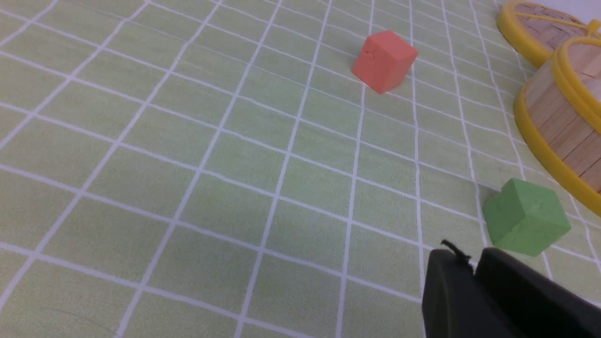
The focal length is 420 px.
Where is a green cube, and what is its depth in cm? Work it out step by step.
Position in the image: (524, 214)
Endpoints: (492, 241), (555, 193)
Size in the image = √((555 − 492)² + (241 − 193)²) = 79 px
Physical size ≈ 5.5 cm
Distance = focal length × physical size ÷ size in the image = 420 × 5.5 ÷ 79 = 29.2 cm
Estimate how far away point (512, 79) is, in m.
0.50
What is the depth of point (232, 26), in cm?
38.5
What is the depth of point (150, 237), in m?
0.22
